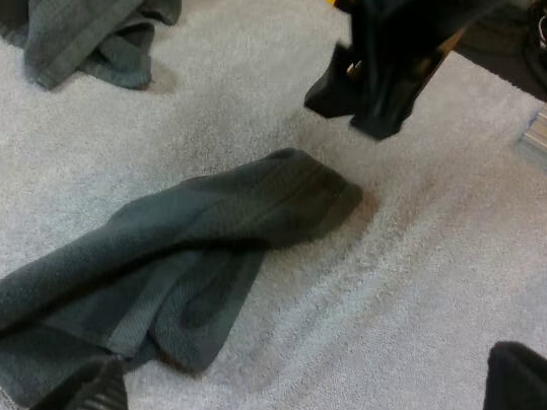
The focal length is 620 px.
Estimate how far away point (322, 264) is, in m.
0.47
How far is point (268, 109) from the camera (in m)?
0.56
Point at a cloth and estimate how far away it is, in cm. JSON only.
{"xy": [155, 283], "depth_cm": 42.4}
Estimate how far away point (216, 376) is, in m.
0.40
